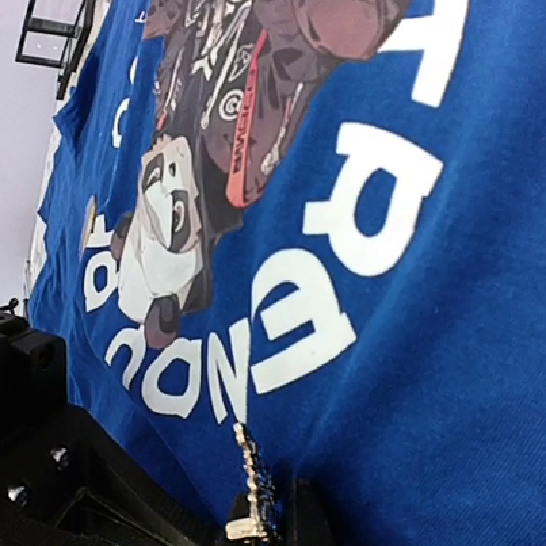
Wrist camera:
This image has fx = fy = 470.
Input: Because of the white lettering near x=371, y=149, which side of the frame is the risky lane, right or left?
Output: right
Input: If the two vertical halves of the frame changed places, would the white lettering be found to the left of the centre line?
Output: yes
